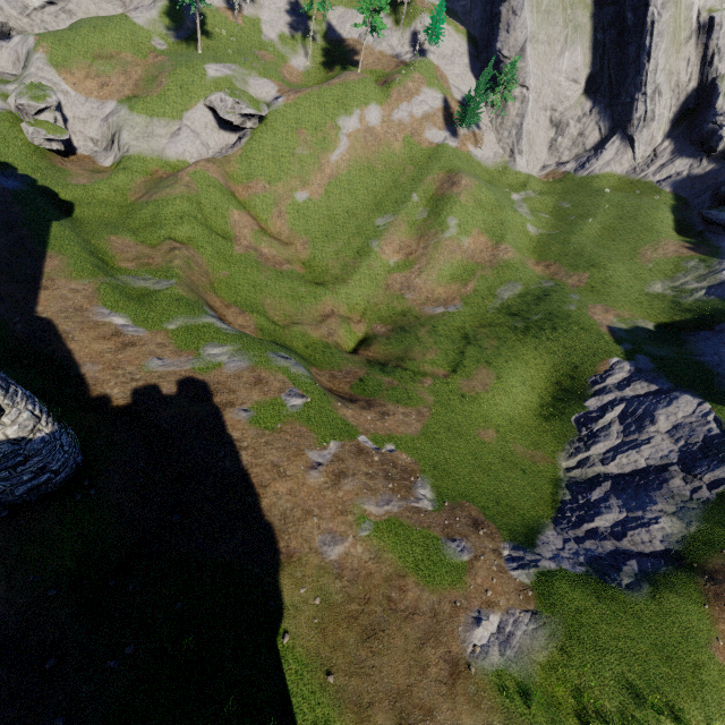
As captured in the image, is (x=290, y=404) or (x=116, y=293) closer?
(x=290, y=404)

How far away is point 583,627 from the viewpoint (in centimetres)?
1752

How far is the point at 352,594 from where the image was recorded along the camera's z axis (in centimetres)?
1662

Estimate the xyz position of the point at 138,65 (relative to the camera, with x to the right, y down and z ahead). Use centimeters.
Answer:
(-2930, -3894, 4747)

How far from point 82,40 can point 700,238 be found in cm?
8398

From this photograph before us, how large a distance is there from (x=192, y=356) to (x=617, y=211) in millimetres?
60580

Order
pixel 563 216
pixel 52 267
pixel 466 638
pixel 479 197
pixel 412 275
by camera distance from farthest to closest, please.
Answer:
pixel 563 216 > pixel 479 197 > pixel 412 275 > pixel 52 267 > pixel 466 638

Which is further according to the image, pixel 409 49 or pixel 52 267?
pixel 409 49

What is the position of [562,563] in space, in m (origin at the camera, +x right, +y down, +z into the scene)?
(11.33, 11.40, 20.55)

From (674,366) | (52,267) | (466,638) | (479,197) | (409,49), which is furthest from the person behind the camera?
(409,49)

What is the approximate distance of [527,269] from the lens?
4697 centimetres

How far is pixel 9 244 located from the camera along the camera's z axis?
2803cm

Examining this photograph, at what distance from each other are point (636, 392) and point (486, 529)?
2029 cm

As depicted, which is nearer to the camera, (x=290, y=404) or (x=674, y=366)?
(x=290, y=404)

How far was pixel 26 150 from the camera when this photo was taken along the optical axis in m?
37.5

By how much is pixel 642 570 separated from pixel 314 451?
19.9 metres

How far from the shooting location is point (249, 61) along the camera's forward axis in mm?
52188

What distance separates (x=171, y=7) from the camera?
51156mm

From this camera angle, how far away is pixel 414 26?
6028 cm

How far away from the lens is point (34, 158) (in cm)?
3759

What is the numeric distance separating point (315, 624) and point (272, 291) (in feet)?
102

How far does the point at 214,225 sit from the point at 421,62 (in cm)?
4621

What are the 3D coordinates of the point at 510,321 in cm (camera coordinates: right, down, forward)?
(1684, -471, 4128)
